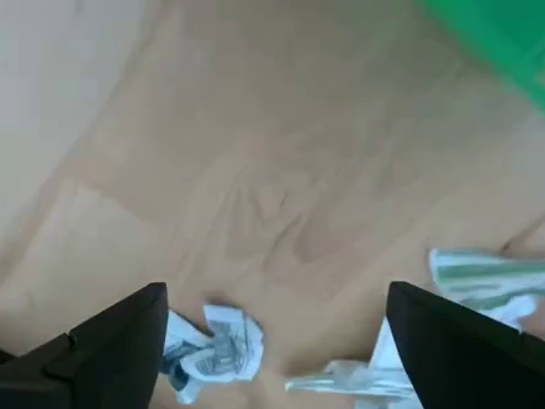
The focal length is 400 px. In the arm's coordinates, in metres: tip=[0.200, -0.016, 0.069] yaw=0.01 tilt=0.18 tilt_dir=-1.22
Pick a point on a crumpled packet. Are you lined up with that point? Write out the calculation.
Crumpled packet: at (217, 354)
Going straight down, the gripper lands at: (252, 185)
Error right in the image ≈ -0.018 m
Error up in the image ≈ -0.089 m
Image right, in the arm's axes = (cos(yaw), sin(yaw)) = (cos(0.01), sin(0.01)) = (1.000, 0.010)
Image up, in the arm's axes = (-sin(yaw), cos(yaw)) = (-0.010, 1.000)
Move = error right * image right + error up * image up = -0.018 * (1.000, 0.010) + (-0.089) * (-0.010, 1.000) = (-0.017, -0.089) m
Goal = tip + move = (0.200, -0.016) + (-0.017, -0.089) = (0.183, -0.105) m
Length of the move = sqrt((-0.017)^2 + (-0.089)^2) = 0.091 m
Lined up (within 0.02 m)? 0.091 >= 0.02, so no
